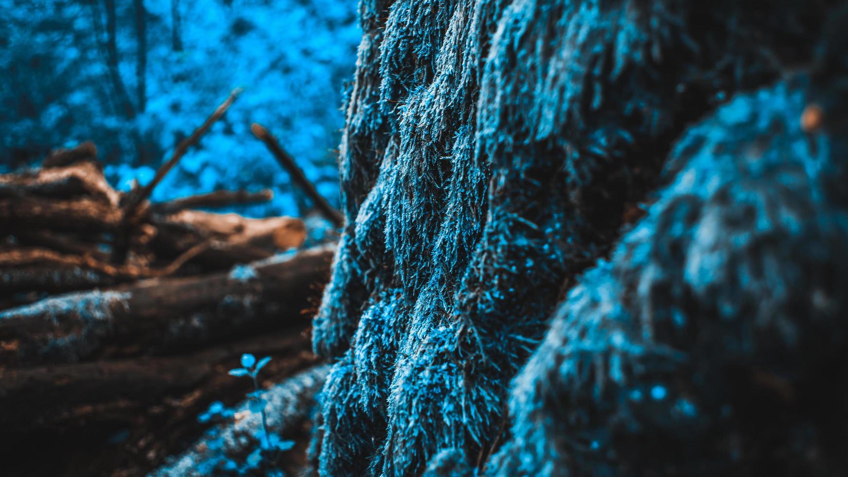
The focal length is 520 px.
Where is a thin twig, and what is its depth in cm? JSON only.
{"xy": [180, 153], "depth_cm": 215.7}
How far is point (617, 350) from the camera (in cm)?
62.5
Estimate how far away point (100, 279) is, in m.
1.82
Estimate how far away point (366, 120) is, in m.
1.04
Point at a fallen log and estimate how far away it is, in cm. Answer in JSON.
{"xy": [227, 235], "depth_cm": 242.5}
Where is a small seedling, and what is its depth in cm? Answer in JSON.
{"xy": [259, 408], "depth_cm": 116.3}
